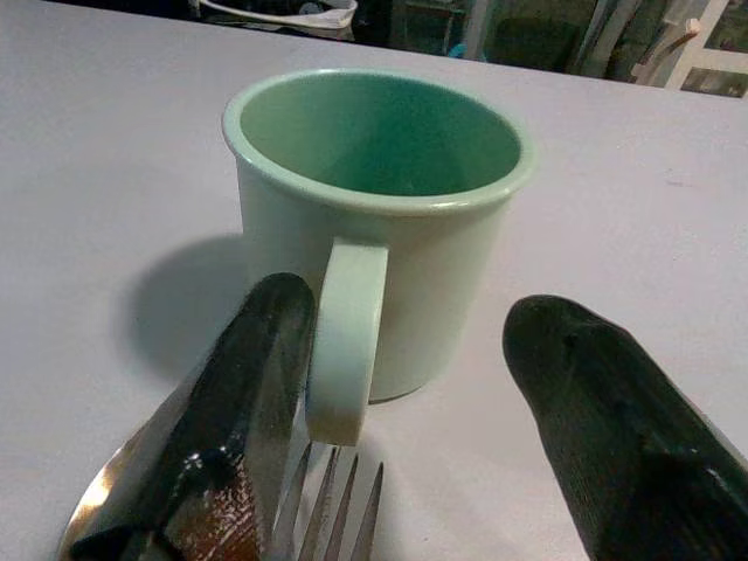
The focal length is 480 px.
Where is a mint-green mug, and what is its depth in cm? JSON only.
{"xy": [380, 175], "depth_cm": 19.0}
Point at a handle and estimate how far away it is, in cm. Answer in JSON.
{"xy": [346, 332], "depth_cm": 9.4}
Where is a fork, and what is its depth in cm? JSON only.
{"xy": [282, 538], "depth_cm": 11.7}
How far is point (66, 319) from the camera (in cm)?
16.7
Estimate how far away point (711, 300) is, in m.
0.22
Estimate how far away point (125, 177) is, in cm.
24.3
